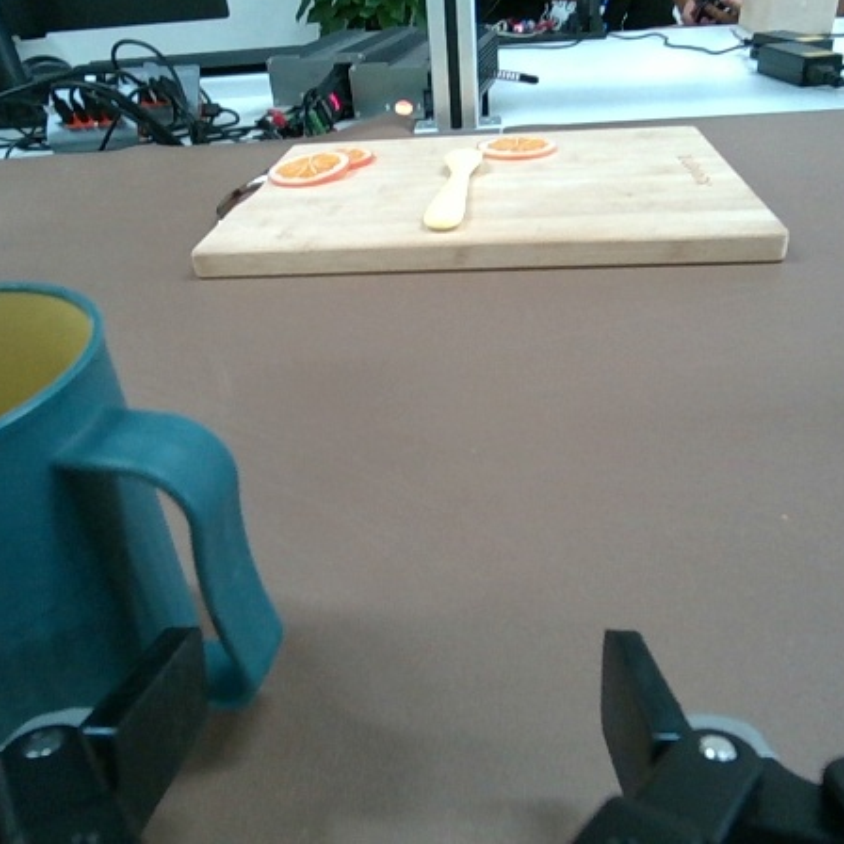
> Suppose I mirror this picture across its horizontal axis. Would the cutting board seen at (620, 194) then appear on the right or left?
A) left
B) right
B
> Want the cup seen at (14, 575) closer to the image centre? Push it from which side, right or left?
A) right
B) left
B
